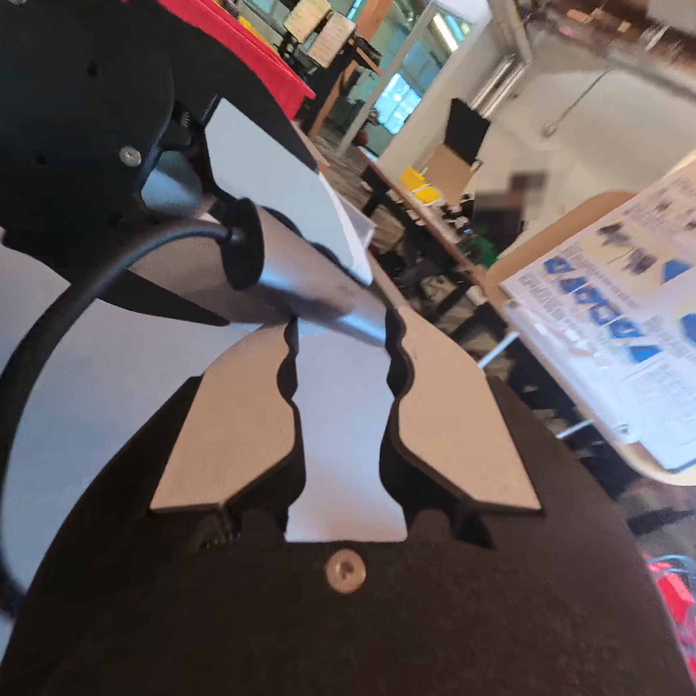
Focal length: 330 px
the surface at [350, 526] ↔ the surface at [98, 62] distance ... 29.1 centimeters
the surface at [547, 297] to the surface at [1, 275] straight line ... 55.5 centimeters
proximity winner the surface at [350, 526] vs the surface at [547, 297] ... The surface at [350, 526]
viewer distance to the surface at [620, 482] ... 158.8 centimeters
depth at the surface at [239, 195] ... 12.1 centimeters
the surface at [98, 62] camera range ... 9.3 centimeters
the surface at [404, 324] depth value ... 11.6 centimeters
